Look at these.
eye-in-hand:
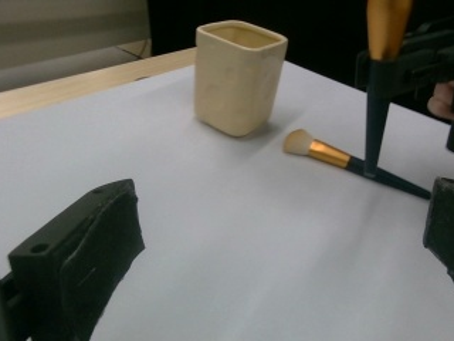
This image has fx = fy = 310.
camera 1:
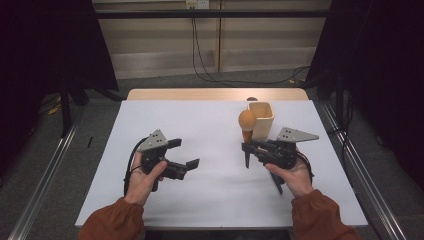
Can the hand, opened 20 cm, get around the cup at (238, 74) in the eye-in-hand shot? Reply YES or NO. YES.
